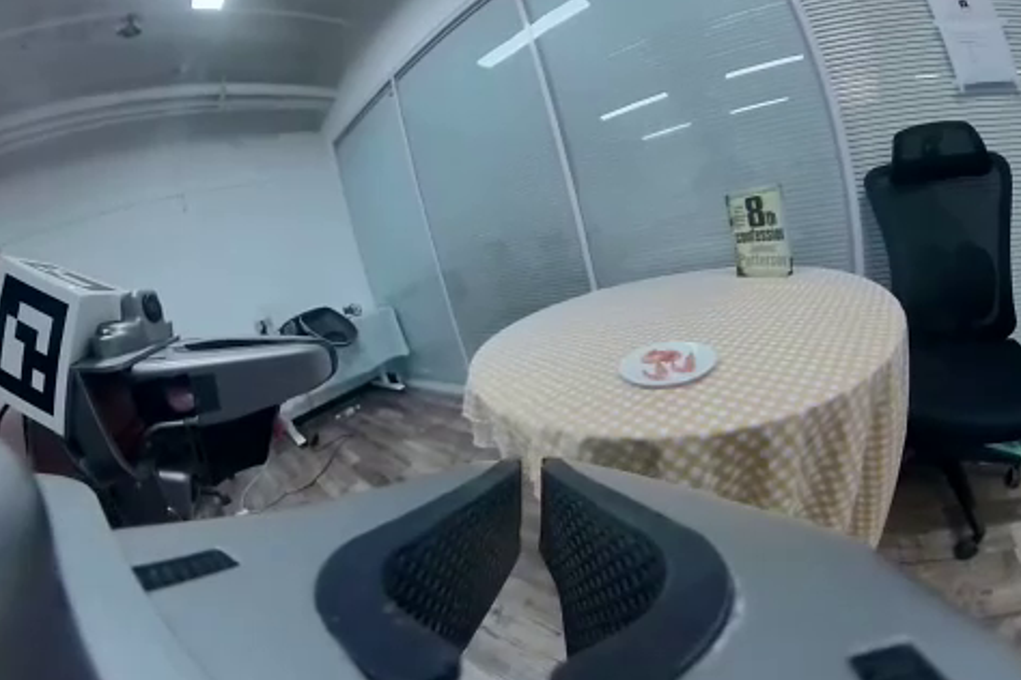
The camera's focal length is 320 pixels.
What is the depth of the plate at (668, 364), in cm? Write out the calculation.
Physical size: about 14.3 cm
Edges: (621, 365), (714, 365)
Size in the image = 714 - 621 = 93 px
Depth = focal length * physical size / size in the image = 320 * 14.3 / 93 = 49.2 cm
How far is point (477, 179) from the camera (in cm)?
171.6
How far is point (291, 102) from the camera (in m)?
2.098
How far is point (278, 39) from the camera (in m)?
1.857
